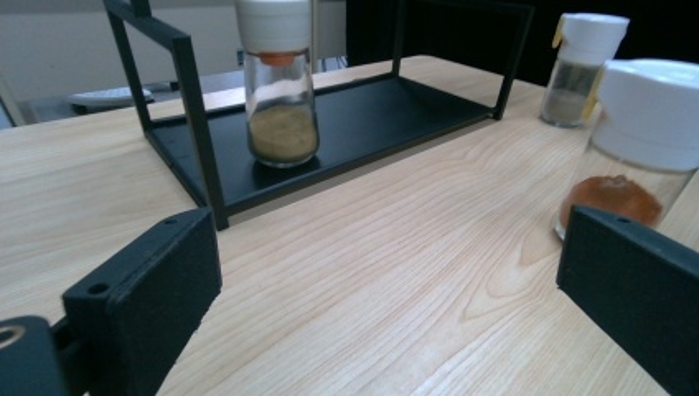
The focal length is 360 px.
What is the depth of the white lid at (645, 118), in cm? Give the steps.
Real size ≈ 6.5 cm
Opposite edges: (645, 60), (645, 164)
Size in pixels = 164 - 60 = 104 px
Depth = focal length · real size / size in pixels = 360 · 6.5 / 104 = 22.5 cm
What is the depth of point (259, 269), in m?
0.238
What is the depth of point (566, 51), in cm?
43.0
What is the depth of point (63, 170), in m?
0.327
